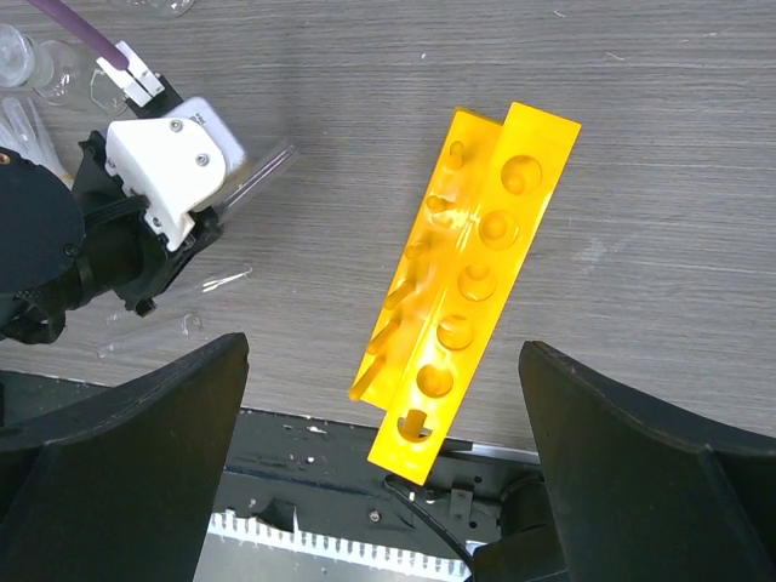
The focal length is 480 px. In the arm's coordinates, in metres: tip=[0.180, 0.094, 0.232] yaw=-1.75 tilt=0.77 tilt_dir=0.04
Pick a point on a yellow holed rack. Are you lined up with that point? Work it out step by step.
Yellow holed rack: pixel (497, 172)
Spot straight below the gripper: (432, 294)
Error right in the picture ≈ 0.034 m
Error up in the picture ≈ 0.069 m
Picture right, in the arm's axes = (cos(yaw), sin(yaw)) = (cos(-1.75), sin(-1.75)) = (-0.178, -0.984)
Picture up, in the arm's axes = (-sin(yaw), cos(yaw)) = (0.984, -0.178)
Move = error right × picture right + error up × picture up = 0.034 × (-0.178, -0.984) + 0.069 × (0.984, -0.178) = (0.062, -0.046) m
Target = tip + move = (0.180, 0.094) + (0.062, -0.046) = (0.242, 0.048) m
Length of the move = √(0.062² + (-0.046)²) = 0.077 m
Lined up (within 0.02 m)? 0.077 ≥ 0.02, so no
